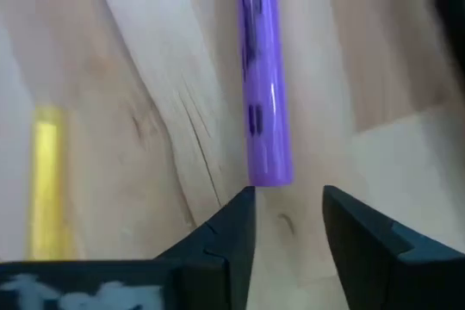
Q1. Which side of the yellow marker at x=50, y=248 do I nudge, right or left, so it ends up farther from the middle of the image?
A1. Right.

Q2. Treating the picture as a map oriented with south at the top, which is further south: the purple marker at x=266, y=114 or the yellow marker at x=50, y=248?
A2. The purple marker.

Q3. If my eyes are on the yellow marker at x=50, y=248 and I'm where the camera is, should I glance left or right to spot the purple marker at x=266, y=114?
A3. Right.

